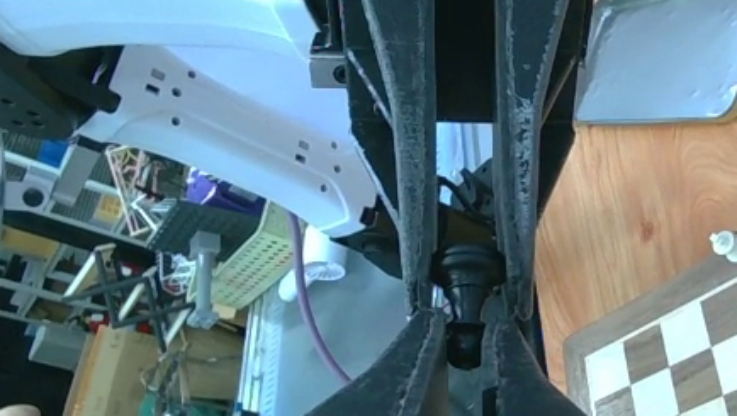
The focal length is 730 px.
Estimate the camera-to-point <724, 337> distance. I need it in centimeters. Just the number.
38.0

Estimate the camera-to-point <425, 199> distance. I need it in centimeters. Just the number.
14.6

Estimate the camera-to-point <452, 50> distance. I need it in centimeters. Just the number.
19.5

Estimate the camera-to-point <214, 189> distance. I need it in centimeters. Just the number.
103.2

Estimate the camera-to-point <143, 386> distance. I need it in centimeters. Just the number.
351.6

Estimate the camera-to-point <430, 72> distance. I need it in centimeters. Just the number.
15.2

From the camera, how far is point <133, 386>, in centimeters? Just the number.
349.8

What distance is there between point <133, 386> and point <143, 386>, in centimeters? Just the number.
4.3

